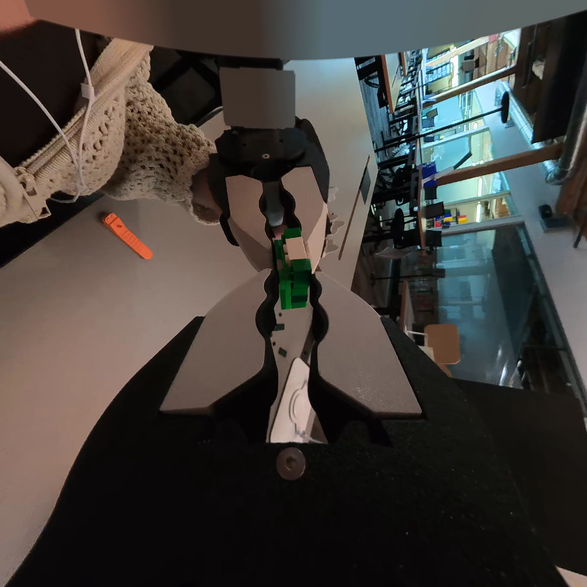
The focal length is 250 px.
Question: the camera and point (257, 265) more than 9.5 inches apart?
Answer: nope

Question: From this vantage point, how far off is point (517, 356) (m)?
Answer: about 3.523 meters

